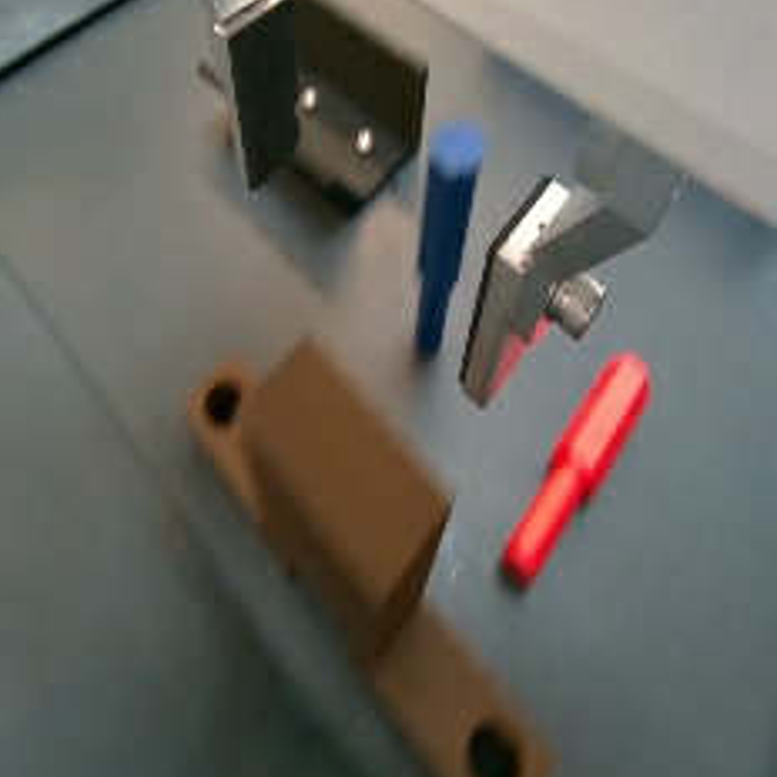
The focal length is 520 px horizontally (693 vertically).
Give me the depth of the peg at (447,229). Around 217 mm
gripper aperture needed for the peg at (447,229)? Around 18 mm
